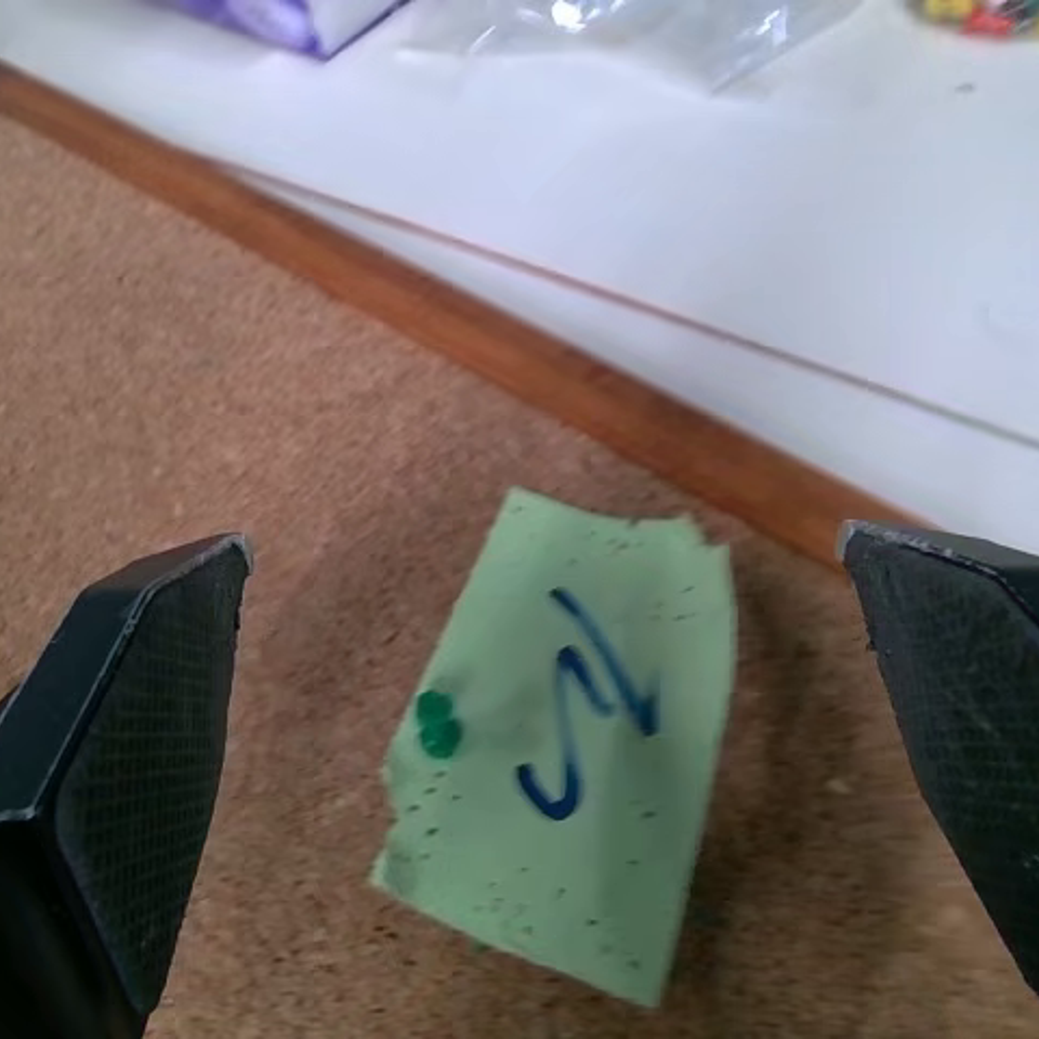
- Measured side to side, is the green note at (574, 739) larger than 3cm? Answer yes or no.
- Yes
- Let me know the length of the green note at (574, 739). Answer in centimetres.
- Roughly 8.0cm
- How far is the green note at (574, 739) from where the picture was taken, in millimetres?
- Roughly 143mm
